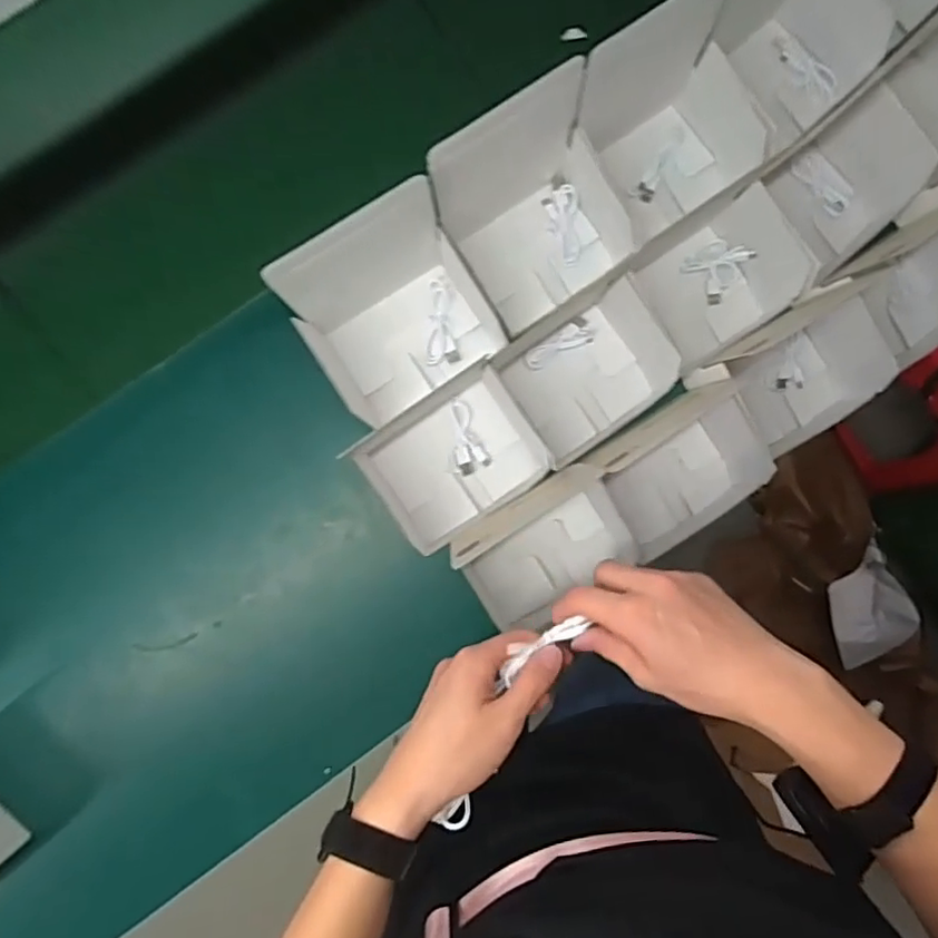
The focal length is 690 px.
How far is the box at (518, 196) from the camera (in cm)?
60.4
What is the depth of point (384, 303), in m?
0.543
